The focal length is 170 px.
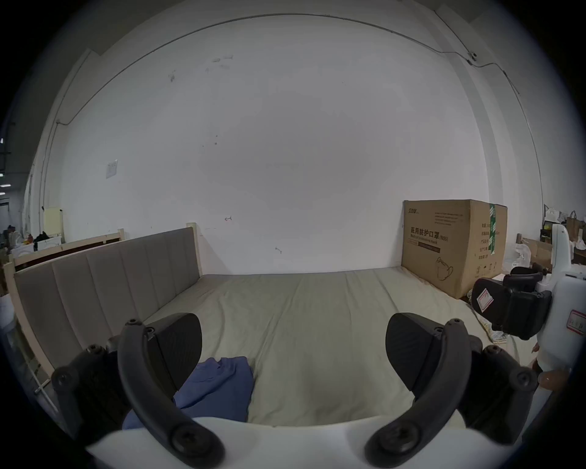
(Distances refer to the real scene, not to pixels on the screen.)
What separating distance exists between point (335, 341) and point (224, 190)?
3.469 ft

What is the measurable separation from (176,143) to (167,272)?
953 mm

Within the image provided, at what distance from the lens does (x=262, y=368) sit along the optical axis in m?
0.39

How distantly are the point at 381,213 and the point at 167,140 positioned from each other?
1713mm

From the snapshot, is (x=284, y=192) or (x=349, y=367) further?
(x=284, y=192)

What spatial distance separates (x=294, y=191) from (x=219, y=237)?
0.59 metres

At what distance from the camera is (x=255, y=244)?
3.712 ft

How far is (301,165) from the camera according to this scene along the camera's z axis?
1063 mm

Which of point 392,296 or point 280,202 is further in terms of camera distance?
point 280,202

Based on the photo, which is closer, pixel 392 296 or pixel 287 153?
pixel 392 296

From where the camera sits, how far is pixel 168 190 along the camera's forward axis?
1.05m

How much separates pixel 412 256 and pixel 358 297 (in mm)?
594

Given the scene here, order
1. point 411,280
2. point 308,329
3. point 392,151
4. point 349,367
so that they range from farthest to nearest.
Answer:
point 392,151 > point 411,280 > point 308,329 > point 349,367

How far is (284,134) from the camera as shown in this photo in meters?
1.03

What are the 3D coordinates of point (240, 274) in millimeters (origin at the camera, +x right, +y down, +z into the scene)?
(-370, 270, 1152)

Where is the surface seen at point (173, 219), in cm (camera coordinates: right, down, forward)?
(-88.6, -12.1, 108.3)

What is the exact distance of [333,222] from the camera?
44.04 inches

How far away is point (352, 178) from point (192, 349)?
119.1 centimetres

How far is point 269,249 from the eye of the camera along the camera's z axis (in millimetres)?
1138

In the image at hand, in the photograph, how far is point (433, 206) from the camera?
2.584 feet

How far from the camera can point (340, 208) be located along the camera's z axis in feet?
3.63

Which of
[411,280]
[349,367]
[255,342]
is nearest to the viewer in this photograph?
[349,367]

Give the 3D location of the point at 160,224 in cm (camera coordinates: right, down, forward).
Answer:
(-101.9, -8.4, 108.3)
